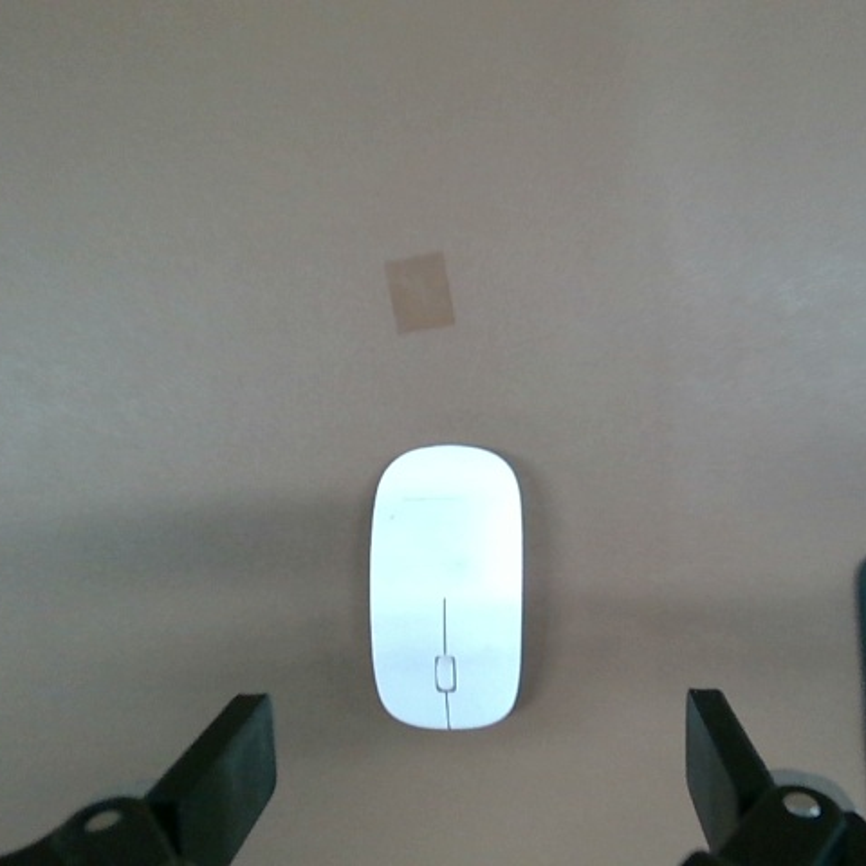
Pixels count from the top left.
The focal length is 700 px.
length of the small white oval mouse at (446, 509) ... 0.111 m
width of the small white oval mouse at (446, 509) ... 0.058 m
